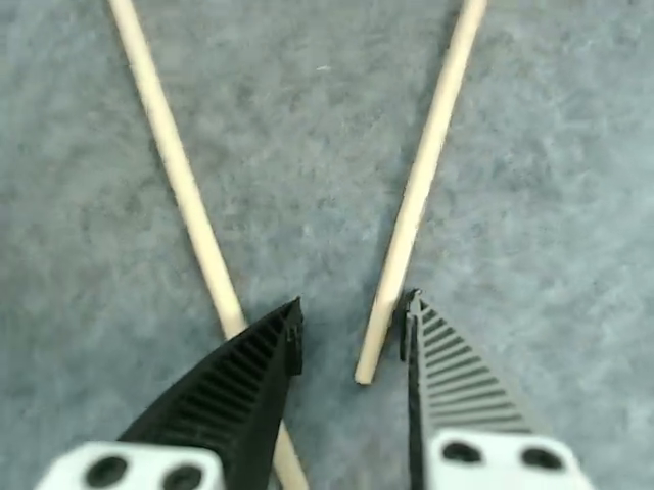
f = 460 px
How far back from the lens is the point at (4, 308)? about 4.8 in
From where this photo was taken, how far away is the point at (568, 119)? about 5.4 in
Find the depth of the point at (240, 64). about 5.3 in
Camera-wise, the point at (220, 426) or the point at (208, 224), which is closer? the point at (220, 426)
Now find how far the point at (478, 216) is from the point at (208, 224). about 3.0 in
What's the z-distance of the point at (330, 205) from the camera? about 5.1 in
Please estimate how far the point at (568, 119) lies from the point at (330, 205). about 2.9 in
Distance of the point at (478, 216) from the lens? about 5.1 in
